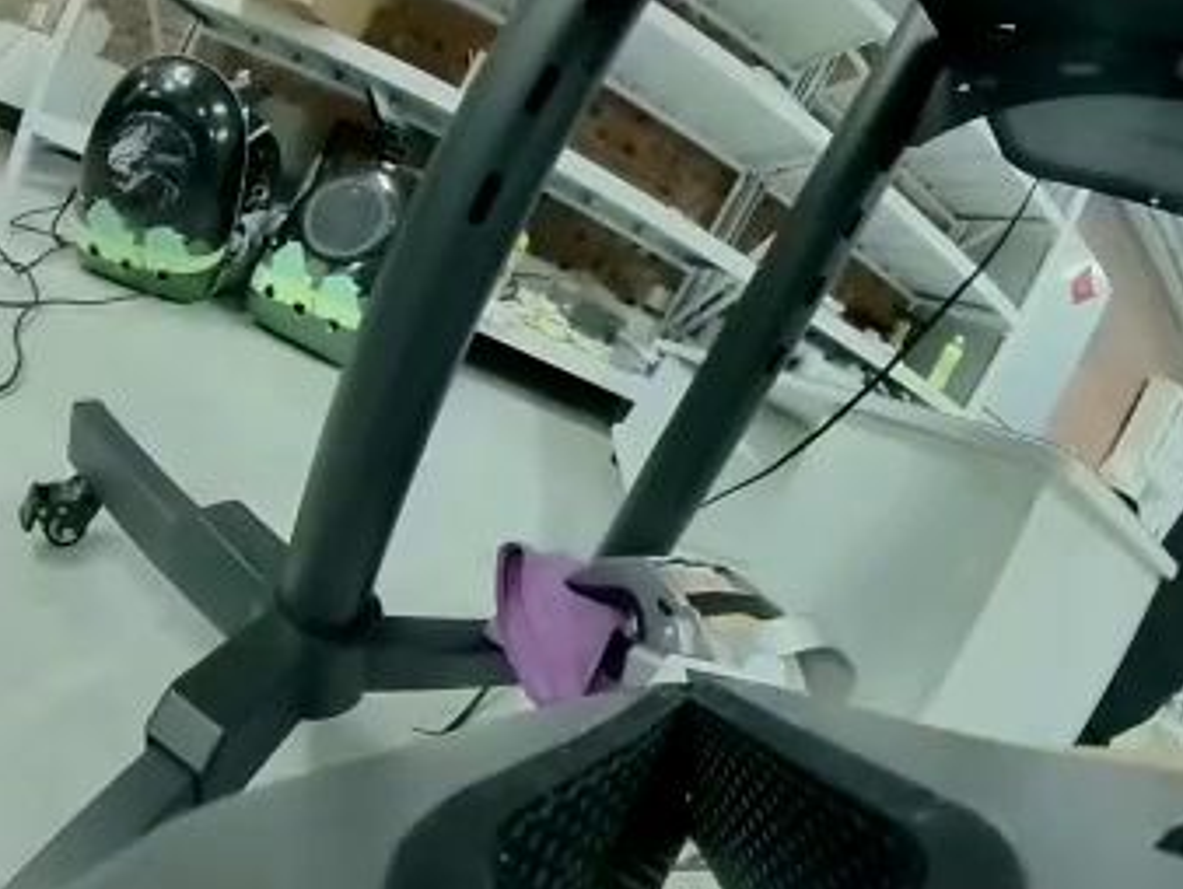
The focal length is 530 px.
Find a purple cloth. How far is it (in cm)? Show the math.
Pixel: (561, 635)
Edges: (500, 649), (582, 594)
Span in the image = √((582 - 500)² + (649 - 594)²) = 99 px
Real span ≈ 6.0 cm
Depth = focal length · real span / span in the image = 530 · 6.0 / 99 = 32.1 cm
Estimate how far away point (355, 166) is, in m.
0.893
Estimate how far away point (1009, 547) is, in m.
0.389
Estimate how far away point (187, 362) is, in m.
0.635
